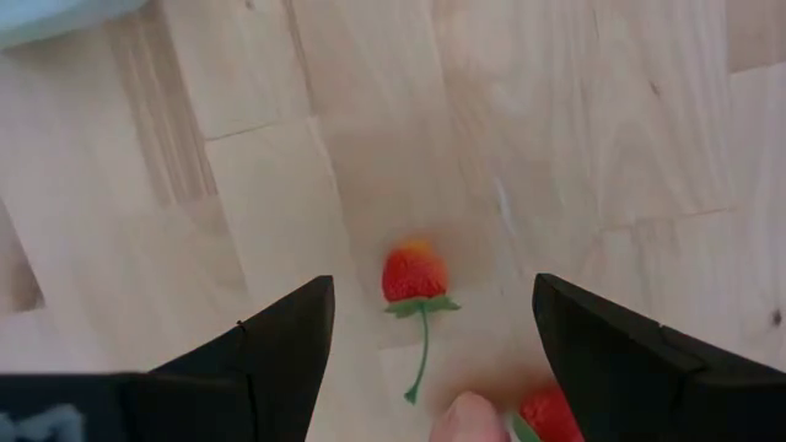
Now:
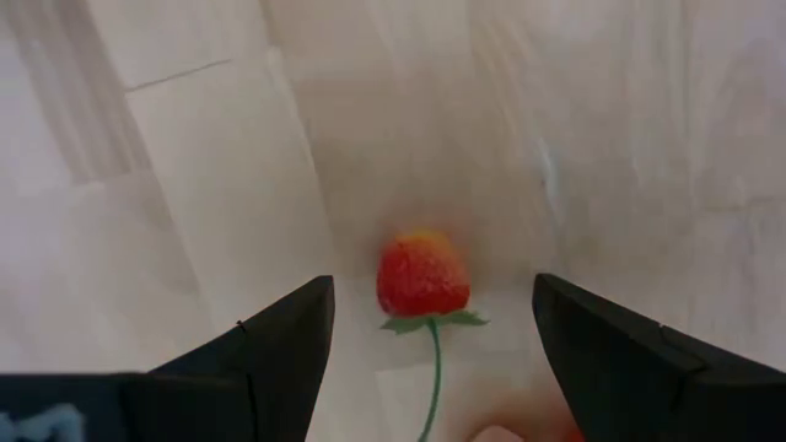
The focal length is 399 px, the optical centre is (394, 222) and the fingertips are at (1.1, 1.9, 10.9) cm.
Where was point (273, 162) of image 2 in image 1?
[309, 192]
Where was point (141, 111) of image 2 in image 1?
[215, 155]
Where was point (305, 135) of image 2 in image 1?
[333, 173]
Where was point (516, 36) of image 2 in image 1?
[478, 108]
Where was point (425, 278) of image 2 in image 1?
[416, 275]
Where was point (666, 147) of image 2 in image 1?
[580, 184]
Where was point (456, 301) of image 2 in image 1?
[438, 288]
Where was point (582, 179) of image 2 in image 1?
[525, 205]
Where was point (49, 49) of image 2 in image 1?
[152, 109]
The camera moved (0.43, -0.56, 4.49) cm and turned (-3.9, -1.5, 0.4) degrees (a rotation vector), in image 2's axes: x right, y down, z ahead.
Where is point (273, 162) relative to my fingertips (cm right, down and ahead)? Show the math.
In image 1: (309, 192)
Lens distortion: small
Corrected for the turn = (309, 192) rotated by (3.9, 1.5, -0.4) degrees = (319, 165)
Disparity in x = 319 − 273 = 46 px
Pixels from centre = 319 − 394 = -75 px
Depth = (focal length × move right − pixels from centre × move ahead) / disparity = (399 × 0.43 − (-75) × 4.49) / 46 = (171.57 − (-336.75)) / 46 = 508.32 / 46 = 11.1 cm
Right of the camera = (x − centre x) × depth / focal length = (273 − 394) × 11.1 / 399 = -3.4 cm
Down from the camera = (y − centre y) × depth / focal length = (162 − 222) × 11.1 / 399 = -1.7 cm
From the fingertips = (right, down, depth) − fingertips = (-3.4, -1.7, 11.1) − (1.1, 1.9, 10.9) = (-4.5, -3.6, 0.2) cm
Between the fingers? no
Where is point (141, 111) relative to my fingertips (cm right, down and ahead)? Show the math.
In image 1: (215, 155)
Lens distortion: small
Corrected for the turn = (215, 155) rotated by (3.9, 1.5, -0.4) degrees = (225, 129)
Disparity in x = 225 − 141 = 84 px
Pixels from centre = 225 − 394 = -169 px
Depth = (focal length × move right − pixels from centre × move ahead) / disparity = (399 × 0.43 − (-169) × 4.49) / 84 = (171.57 − (-758.81)) / 84 = 930.38 / 84 = 11.1 cm
Right of the camera = (x − centre x) × depth / focal length = (141 − 394) × 11.1 / 399 = -7.0 cm
Down from the camera = (y − centre y) × depth / focal length = (111 − 222) × 11.1 / 399 = -3.1 cm
From the fingertips = (right, down, depth) − fingertips = (-7.0, -3.1, 11.1) − (1.1, 1.9, 10.9) = (-8.1, -5.0, 0.2) cm
Between the fingers? no
